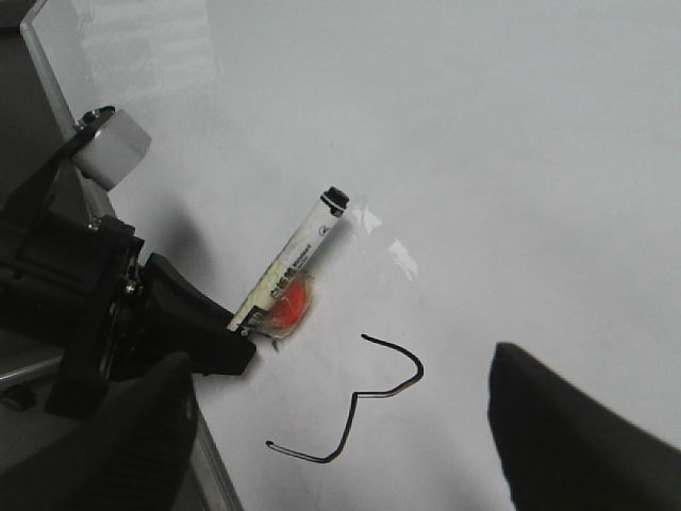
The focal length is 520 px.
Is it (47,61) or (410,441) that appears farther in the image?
(47,61)

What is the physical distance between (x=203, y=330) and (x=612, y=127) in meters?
0.231

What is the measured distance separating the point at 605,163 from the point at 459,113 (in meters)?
0.084

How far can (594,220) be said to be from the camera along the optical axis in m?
0.240

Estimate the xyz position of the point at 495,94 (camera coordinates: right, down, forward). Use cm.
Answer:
(8.2, -8.2, 28.7)

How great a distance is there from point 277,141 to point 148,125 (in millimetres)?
162

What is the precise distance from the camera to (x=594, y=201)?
0.242m

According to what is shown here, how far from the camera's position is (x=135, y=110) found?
19.00 inches

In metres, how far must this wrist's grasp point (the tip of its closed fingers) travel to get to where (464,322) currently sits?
0.152

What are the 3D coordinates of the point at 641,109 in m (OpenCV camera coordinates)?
(0.137, -0.063, 0.244)

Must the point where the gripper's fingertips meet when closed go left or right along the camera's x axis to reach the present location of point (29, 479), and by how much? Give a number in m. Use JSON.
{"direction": "left", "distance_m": 0.041}

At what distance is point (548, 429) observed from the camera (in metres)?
0.088

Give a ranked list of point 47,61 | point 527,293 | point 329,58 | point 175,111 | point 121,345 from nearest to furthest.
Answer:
point 527,293, point 121,345, point 329,58, point 175,111, point 47,61

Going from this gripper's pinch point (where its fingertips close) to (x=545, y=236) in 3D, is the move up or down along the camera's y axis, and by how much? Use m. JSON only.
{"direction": "up", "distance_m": 0.035}

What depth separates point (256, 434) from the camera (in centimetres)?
30.2

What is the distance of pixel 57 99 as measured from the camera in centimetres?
56.8

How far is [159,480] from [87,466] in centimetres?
2.5

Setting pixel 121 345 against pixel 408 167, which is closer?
pixel 121 345

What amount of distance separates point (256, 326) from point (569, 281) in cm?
17.0

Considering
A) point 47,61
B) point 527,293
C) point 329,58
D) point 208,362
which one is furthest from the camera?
point 47,61

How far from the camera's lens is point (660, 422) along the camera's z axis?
0.206 m

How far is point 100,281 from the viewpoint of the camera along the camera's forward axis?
10.04 inches

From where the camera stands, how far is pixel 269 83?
39.2 cm

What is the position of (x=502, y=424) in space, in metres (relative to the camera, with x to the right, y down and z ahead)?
(0.033, 0.037, 0.108)

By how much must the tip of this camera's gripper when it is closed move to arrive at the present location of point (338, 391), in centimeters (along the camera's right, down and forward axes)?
(-0.4, 4.8, 16.5)

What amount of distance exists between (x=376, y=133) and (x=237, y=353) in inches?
6.17

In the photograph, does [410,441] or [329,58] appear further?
[329,58]
